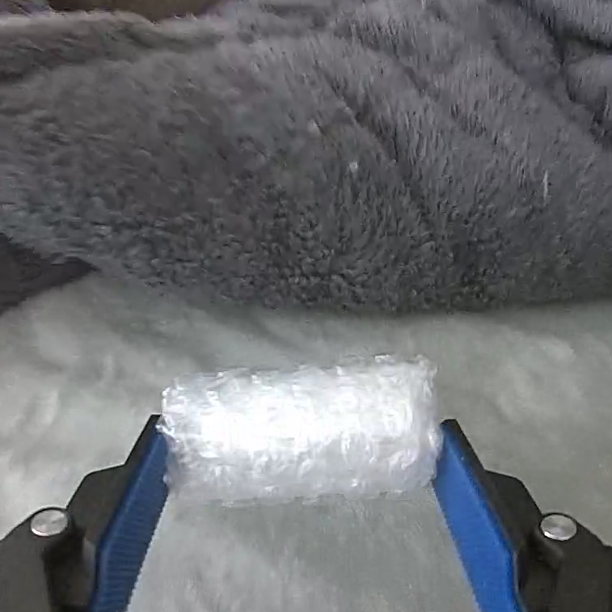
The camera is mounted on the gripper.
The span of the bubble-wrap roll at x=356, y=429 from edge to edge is 30 millimetres.
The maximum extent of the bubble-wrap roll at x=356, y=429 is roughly 59 millimetres.
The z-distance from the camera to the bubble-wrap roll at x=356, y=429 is 101 millimetres.
